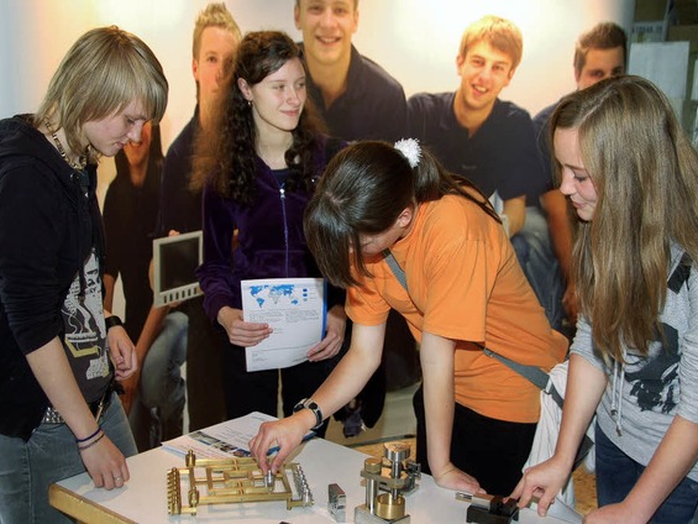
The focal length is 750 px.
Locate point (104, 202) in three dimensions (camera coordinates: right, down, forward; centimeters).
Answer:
(-95, -23, 296)

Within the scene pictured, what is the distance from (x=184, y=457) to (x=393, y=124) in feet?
7.47

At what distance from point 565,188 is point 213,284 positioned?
1394 mm

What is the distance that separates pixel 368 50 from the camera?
359 centimetres

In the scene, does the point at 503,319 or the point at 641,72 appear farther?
the point at 641,72

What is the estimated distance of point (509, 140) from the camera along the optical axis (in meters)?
3.89

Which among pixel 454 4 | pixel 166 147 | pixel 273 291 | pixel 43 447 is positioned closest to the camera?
pixel 43 447

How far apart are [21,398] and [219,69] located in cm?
179

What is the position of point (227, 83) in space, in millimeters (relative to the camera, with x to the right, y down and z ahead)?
(-415, -612, 2598)

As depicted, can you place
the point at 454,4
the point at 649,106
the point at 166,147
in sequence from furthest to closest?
the point at 454,4, the point at 166,147, the point at 649,106

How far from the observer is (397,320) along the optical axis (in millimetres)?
3780

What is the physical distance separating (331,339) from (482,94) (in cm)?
181

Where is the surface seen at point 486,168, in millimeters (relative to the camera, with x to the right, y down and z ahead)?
(705, -480, 3865)

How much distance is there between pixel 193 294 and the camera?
129 inches

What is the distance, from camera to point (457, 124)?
3.80m

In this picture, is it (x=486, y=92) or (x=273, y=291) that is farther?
(x=486, y=92)

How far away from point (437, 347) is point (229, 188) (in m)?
1.09

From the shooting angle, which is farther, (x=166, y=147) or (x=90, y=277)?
(x=166, y=147)

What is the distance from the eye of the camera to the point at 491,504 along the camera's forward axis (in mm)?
1528

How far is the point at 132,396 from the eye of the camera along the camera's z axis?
320 cm

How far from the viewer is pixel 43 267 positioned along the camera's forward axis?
162 centimetres

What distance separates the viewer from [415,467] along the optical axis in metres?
1.66

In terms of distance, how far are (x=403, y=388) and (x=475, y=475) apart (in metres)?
1.99
